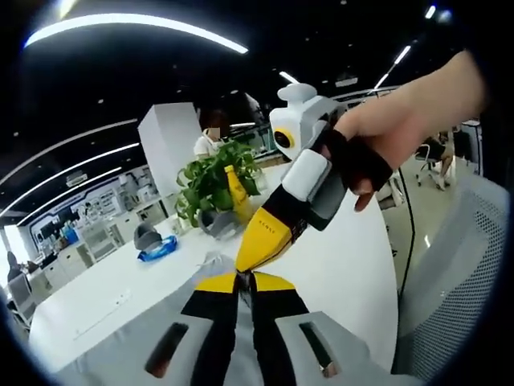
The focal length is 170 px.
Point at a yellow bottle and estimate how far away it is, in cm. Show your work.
Position in the image: (239, 196)
Endpoints: (231, 165), (245, 221)
Size in pixels = √((245 − 231)² + (221 − 165)²) = 58 px
Real size ≈ 20.2 cm
Distance = focal length × real size ÷ size in pixels = 170 × 20.2 ÷ 58 = 59.2 cm
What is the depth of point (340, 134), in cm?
11.6
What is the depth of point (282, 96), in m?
0.159
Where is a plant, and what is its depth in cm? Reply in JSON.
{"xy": [206, 192], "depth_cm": 59.8}
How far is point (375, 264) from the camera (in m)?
0.227
